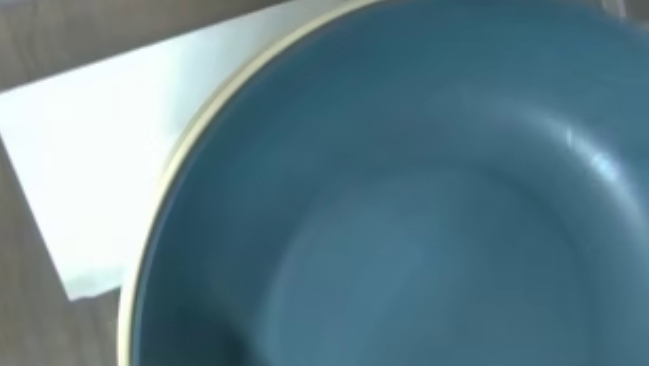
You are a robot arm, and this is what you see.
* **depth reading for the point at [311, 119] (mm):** 209
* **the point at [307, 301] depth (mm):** 225
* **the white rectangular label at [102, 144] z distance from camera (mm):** 224
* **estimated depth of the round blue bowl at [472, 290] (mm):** 245
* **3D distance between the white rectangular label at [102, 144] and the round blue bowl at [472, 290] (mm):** 137
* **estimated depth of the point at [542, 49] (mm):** 217
